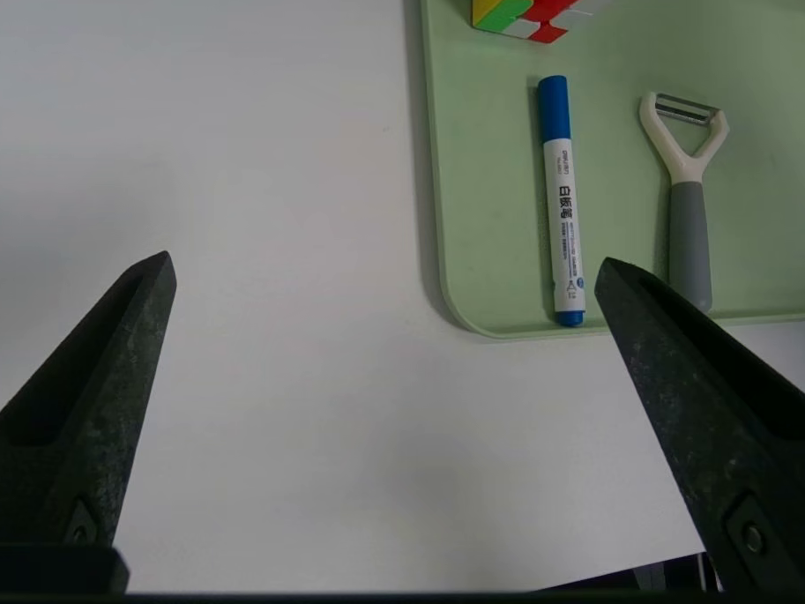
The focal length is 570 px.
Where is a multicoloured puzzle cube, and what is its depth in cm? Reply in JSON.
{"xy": [534, 3], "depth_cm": 30.3}
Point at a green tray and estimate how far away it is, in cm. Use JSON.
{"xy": [753, 41], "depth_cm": 40.1}
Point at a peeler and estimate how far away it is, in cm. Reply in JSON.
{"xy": [690, 280], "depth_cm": 34.1}
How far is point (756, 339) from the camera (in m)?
0.379
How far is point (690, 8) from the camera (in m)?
0.386
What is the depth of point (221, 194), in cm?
28.1
